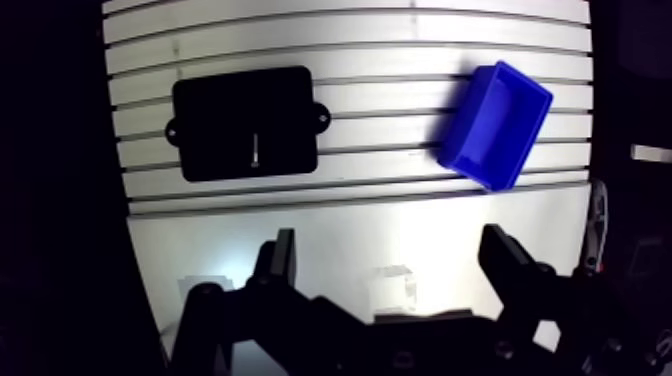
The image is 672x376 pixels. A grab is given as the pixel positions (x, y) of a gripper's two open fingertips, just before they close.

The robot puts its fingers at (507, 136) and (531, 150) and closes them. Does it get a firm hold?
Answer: Yes

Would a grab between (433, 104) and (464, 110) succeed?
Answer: No

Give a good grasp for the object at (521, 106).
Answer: [[451, 117], [480, 125]]

